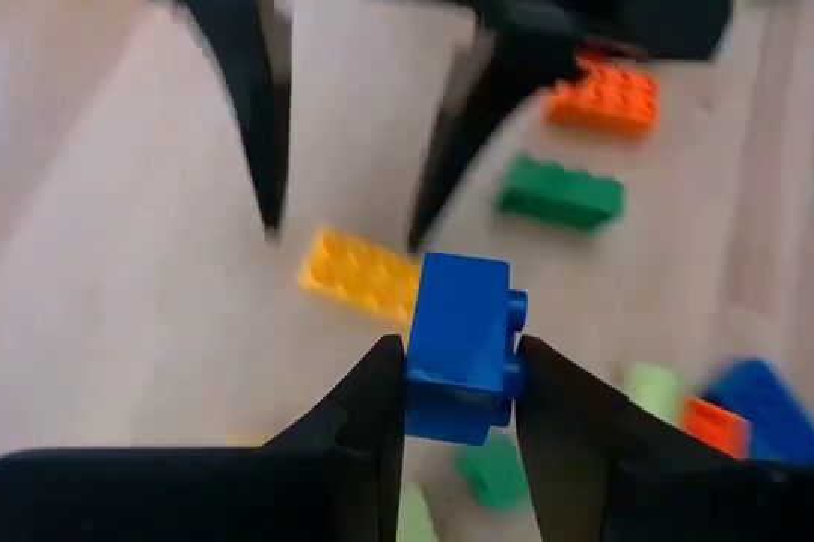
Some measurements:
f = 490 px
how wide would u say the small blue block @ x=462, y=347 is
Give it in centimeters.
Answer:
The estimated width of the small blue block @ x=462, y=347 is 2.1 cm.
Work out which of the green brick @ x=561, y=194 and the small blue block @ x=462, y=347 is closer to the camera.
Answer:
In this photo, of the green brick @ x=561, y=194 and the small blue block @ x=462, y=347, the one closer to the camera is the small blue block.
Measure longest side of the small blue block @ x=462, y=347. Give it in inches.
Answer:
The longest measurement of the small blue block @ x=462, y=347 is around 1.6 in.
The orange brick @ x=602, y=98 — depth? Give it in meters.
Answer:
The depth of the orange brick @ x=602, y=98 is 0.289 m.
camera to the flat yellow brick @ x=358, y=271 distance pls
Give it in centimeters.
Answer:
The depth of the flat yellow brick @ x=358, y=271 is 24.3 cm.
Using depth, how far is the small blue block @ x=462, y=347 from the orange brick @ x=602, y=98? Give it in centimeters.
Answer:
Between the small blue block @ x=462, y=347 and the orange brick @ x=602, y=98, the distance is 25.1 cm.
